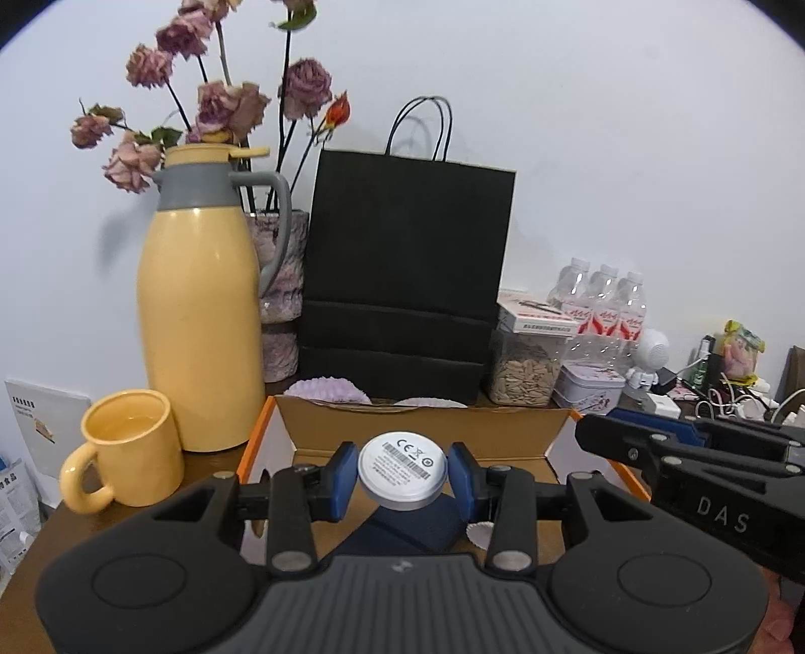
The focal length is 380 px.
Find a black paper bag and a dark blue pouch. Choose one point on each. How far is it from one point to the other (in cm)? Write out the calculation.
Black paper bag: at (408, 281), depth ~ 46.8 cm
Dark blue pouch: at (403, 534), depth ~ 26.2 cm
Difference in the image plane ~ 23.3 cm
Depth difference = 46.8 - 26.2 = 20.6 cm
Distance = sqrt(difference in the image plane**2 + depth difference**2) = sqrt(23.3**2 + 20.6**2) = 31.1 cm
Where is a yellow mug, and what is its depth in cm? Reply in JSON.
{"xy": [129, 448], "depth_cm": 24.2}
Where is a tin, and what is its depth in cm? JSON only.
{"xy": [589, 388], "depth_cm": 51.0}
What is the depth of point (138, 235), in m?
0.510
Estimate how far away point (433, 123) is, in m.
0.477
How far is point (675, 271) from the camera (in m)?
0.578
